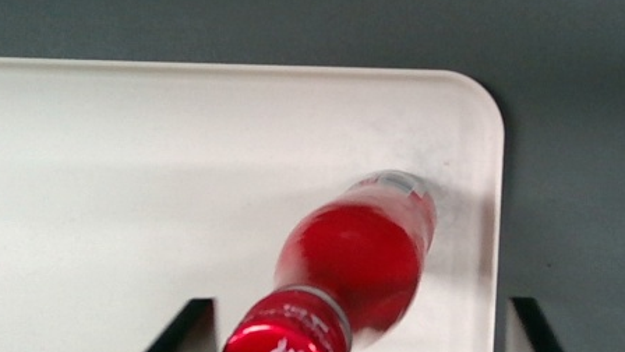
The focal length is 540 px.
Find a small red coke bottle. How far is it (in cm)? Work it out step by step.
Pixel: (349, 268)
Endpoints: (277, 265), (387, 329)
Size in pixels = sqrt((387 - 277)^2 + (329 - 265)^2) = 127 px
True size ≈ 4.3 cm
Depth = focal length * true size / size in pixels = 540 * 4.3 / 127 = 18.3 cm
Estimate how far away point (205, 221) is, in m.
0.314
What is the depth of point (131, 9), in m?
0.317
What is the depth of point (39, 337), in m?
0.326
